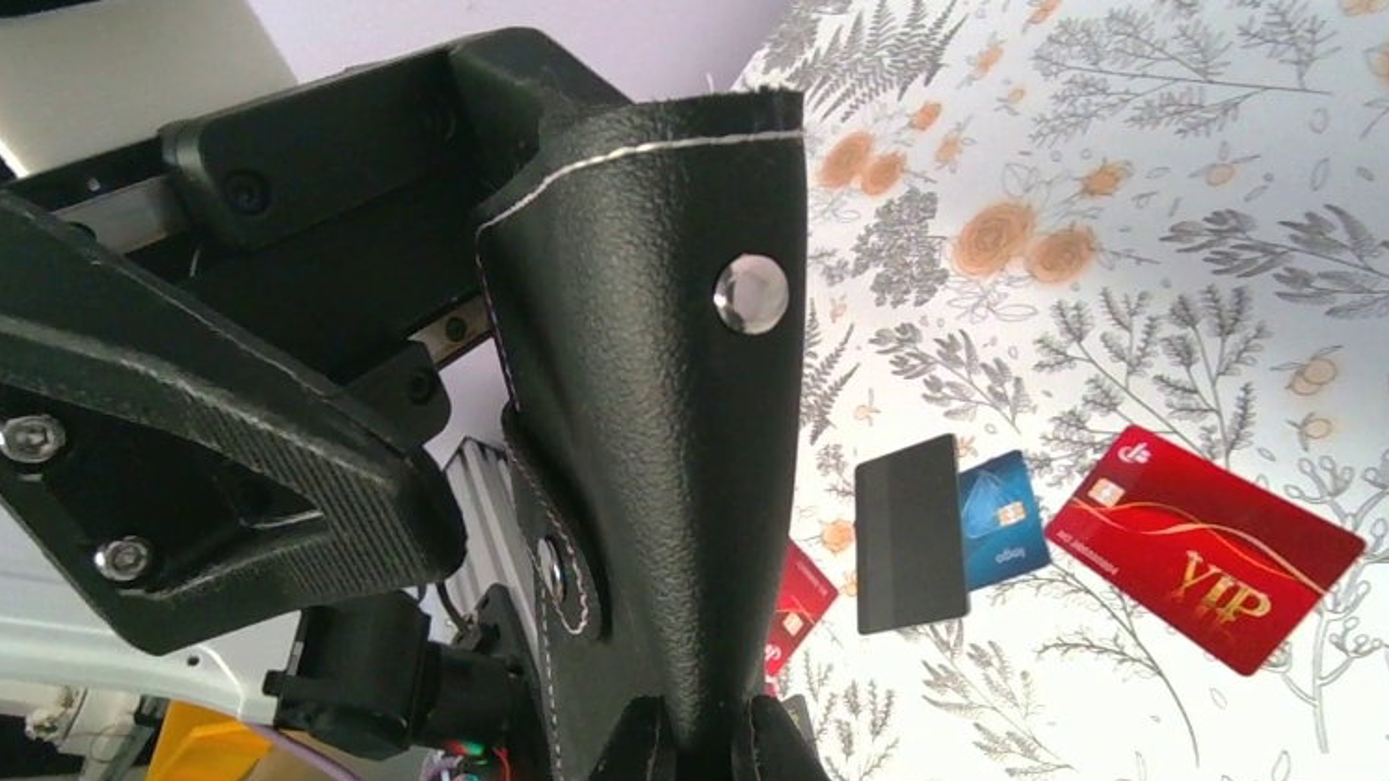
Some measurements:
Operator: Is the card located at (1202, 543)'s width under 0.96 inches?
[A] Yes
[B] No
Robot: B
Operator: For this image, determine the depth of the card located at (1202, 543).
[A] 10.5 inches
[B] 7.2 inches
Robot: A
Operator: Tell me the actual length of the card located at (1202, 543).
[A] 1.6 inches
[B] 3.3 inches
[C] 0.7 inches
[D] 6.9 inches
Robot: B
